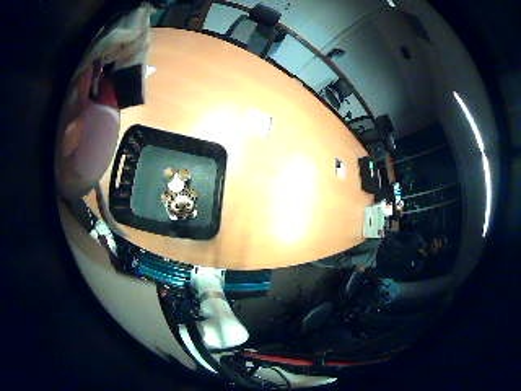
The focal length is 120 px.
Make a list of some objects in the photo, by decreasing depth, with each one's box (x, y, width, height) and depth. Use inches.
black office chair: [324, 78, 29, 33]; 88.9 in
black box: [358, 156, 25, 38]; 43.8 in
plush tiger toy: [161, 168, 38, 52]; 11.9 in

